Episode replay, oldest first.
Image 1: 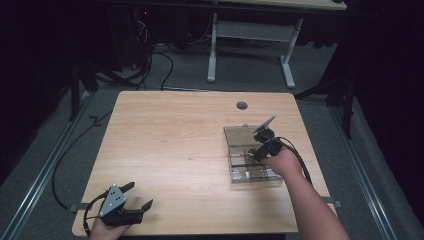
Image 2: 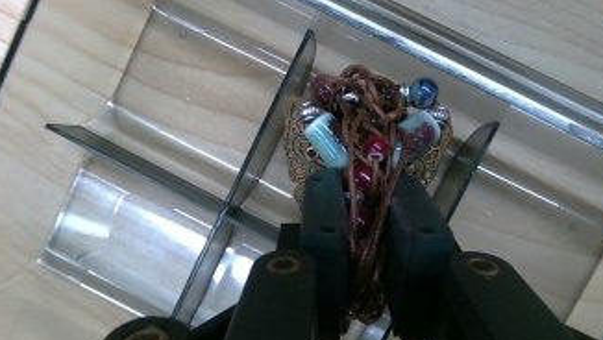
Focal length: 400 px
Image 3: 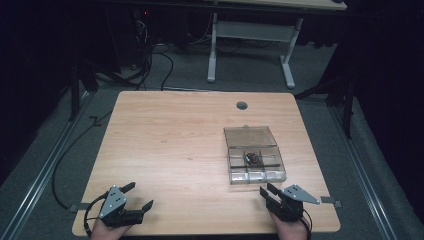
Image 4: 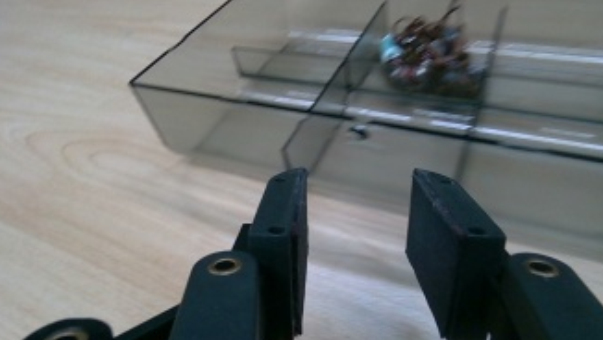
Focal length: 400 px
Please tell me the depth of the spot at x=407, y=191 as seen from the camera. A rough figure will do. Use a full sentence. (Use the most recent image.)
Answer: The spot at x=407, y=191 lies at roughly 15 cm from the camera.
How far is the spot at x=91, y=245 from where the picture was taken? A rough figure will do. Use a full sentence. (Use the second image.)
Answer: The picture puts the spot at x=91, y=245 at a depth of 15 cm.
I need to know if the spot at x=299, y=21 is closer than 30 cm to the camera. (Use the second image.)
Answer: yes
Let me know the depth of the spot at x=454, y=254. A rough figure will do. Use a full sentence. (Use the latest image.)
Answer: The estimated depth of the spot at x=454, y=254 from the camera is 7 cm.
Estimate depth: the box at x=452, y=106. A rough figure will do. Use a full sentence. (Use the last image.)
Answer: From where the picture was taken, the box at x=452, y=106 is about 18 cm away.
